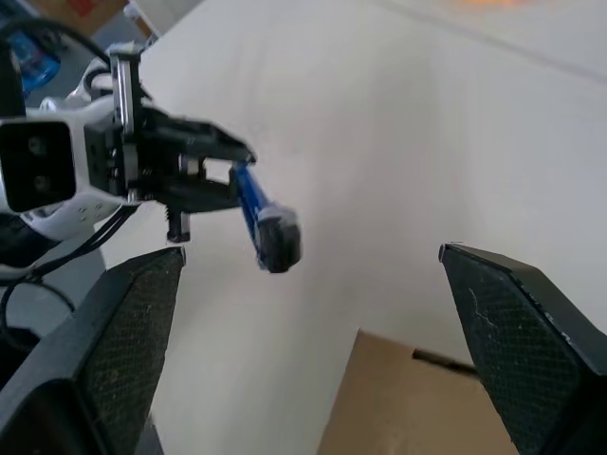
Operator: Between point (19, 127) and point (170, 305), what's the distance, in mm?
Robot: 146
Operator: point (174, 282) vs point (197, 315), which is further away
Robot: point (197, 315)
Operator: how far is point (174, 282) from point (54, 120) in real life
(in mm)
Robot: 148
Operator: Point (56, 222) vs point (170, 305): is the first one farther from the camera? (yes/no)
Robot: Yes.
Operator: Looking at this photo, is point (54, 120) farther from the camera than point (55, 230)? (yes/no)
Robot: No.
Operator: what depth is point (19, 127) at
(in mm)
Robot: 175
